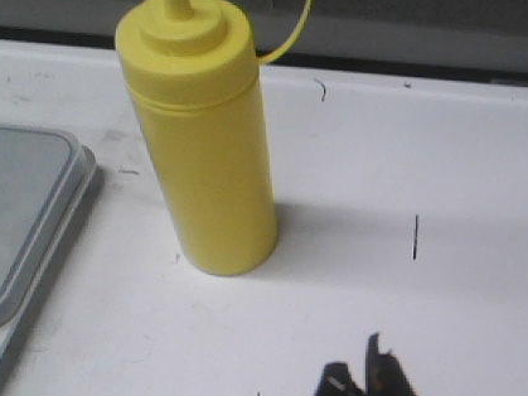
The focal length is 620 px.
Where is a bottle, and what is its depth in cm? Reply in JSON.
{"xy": [185, 46], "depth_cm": 26.5}
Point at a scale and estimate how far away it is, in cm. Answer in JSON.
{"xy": [20, 178], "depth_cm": 38.7}
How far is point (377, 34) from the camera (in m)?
0.494
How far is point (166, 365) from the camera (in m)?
0.357
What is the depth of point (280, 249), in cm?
40.7
